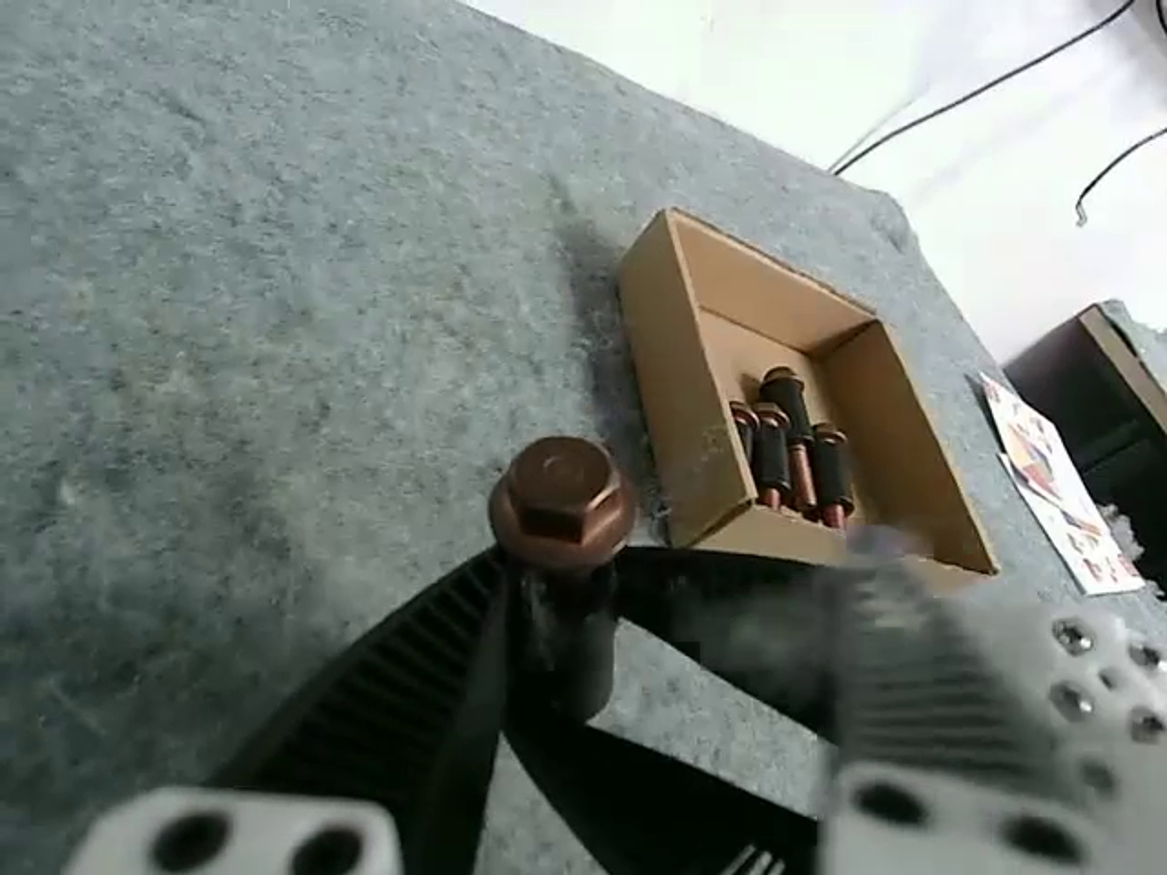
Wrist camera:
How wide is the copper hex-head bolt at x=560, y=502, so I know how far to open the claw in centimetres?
I'd put it at 1.8 cm.
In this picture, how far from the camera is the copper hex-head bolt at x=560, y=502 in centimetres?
Roughly 10.1 cm.
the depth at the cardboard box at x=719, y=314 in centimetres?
42.0 cm.
